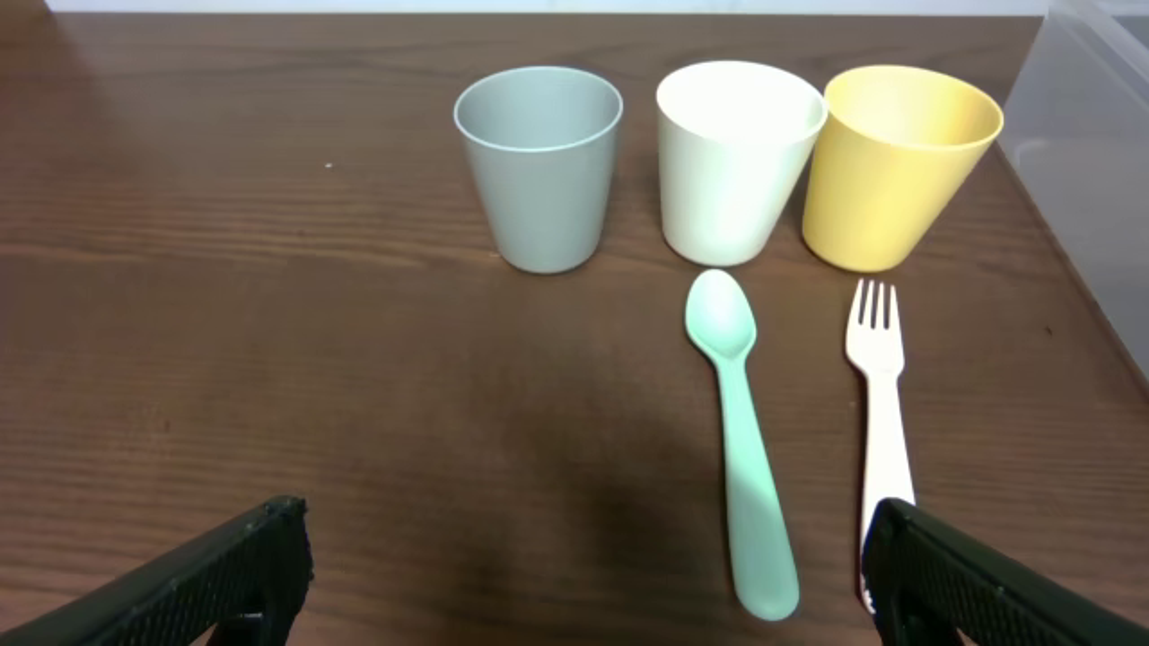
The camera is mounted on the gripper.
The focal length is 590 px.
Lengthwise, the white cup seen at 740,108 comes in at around 10.0 centimeters.
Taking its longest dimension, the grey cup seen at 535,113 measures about 10.2 centimeters.
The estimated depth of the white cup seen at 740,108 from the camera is 30.4 centimeters.
